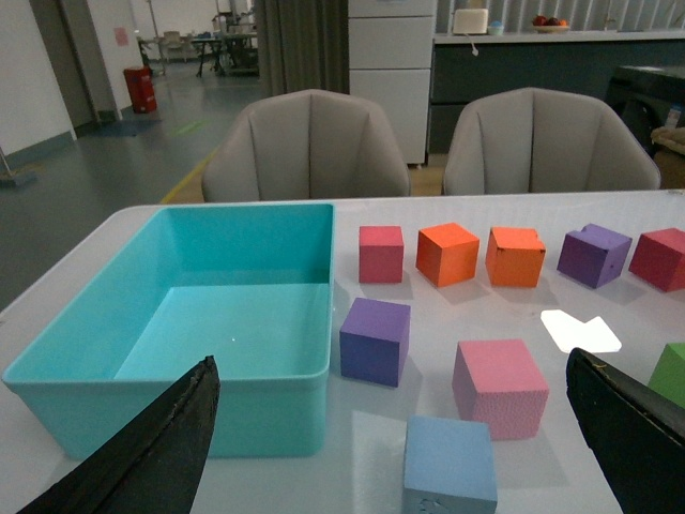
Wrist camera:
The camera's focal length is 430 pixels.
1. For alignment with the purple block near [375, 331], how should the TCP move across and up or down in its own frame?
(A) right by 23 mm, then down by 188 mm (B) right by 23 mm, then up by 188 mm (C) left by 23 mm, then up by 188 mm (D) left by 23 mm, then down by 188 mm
(A)
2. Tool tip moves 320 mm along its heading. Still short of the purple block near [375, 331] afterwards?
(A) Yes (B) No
(B)
